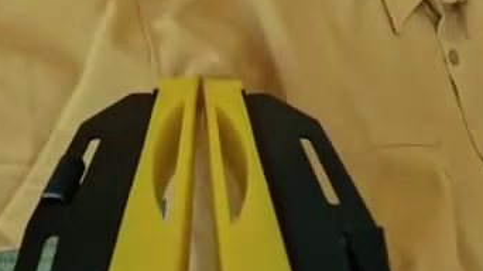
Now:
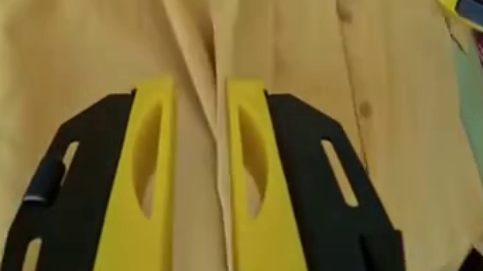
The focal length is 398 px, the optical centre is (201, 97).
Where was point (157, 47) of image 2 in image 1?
out of view
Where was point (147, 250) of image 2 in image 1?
moved
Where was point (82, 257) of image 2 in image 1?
on the gripper
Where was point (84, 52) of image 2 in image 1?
out of view
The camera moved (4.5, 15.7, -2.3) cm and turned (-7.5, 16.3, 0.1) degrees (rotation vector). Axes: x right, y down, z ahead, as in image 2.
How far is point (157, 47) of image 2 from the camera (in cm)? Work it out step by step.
Same point in image 1: out of view, so can't triangulate
Depth: about 27.0 cm
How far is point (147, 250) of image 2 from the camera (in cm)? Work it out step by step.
Same point in image 1: it moved, so can't triangulate
Depth: about 7.3 cm
